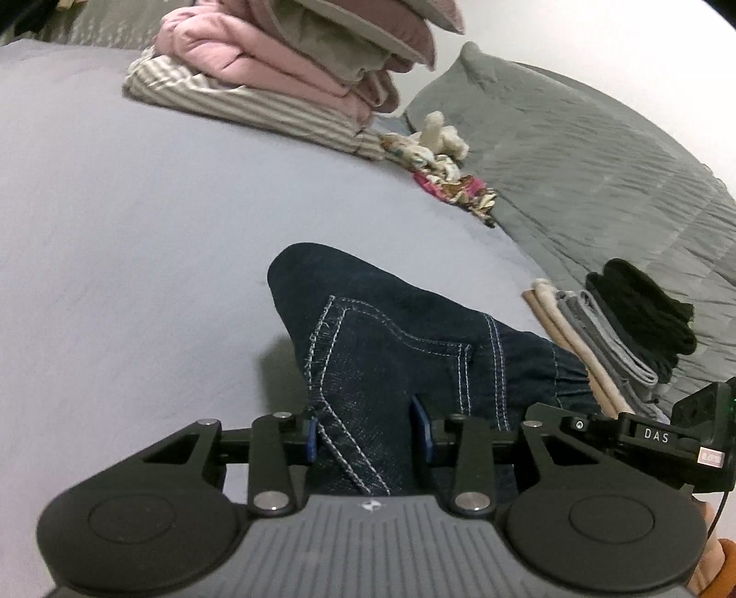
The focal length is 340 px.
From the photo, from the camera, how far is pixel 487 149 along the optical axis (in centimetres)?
112.6

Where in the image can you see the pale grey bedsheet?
[115, 239]

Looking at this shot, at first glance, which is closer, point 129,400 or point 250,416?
point 129,400

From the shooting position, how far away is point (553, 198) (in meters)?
0.92

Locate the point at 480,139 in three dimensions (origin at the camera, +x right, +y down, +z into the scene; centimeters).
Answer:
(42.1, -68.8, 115.6)

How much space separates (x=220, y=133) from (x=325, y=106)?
0.941ft

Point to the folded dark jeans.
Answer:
[391, 335]

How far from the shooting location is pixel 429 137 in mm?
1026

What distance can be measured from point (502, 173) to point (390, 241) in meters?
0.79

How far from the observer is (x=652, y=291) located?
1.607 feet

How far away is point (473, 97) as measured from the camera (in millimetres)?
1224

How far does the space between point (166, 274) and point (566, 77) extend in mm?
1468

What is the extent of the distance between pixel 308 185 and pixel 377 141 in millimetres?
394

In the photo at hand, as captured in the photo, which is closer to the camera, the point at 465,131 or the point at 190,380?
the point at 190,380

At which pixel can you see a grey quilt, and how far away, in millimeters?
[598, 156], 826 millimeters

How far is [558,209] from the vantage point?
2.970 feet

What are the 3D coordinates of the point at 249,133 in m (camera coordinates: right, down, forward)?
(-0.243, -0.367, 0.583)

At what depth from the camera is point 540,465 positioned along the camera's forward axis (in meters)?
0.07

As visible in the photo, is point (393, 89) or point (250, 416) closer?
point (250, 416)

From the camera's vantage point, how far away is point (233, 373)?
235mm
